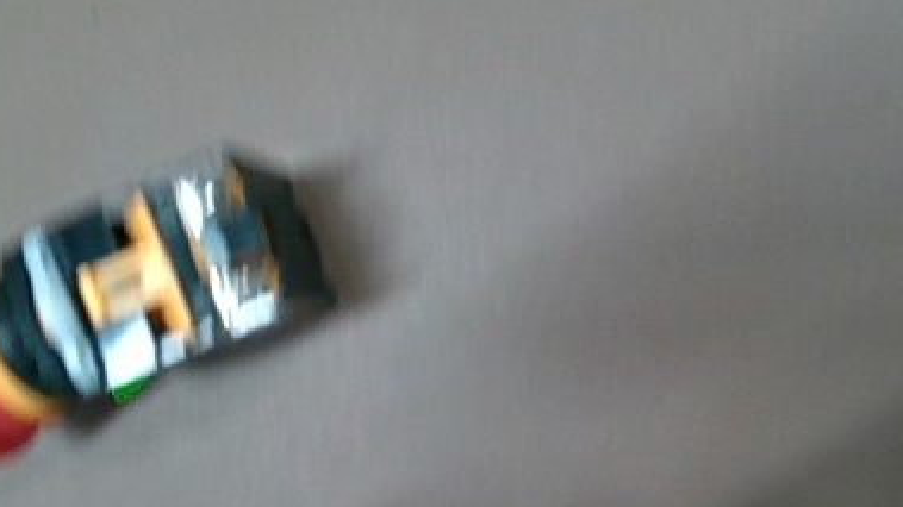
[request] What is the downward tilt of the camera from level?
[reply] 80 deg.
